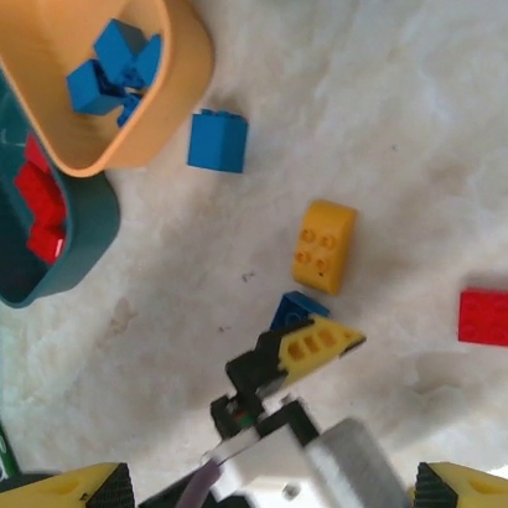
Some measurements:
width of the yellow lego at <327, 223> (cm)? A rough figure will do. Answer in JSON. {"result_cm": 3}
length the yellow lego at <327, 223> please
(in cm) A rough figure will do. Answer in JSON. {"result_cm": 6}
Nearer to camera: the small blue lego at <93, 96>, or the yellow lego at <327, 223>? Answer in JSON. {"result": "yellow lego"}
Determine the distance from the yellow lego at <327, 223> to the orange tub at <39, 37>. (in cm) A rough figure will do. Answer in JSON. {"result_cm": 36}
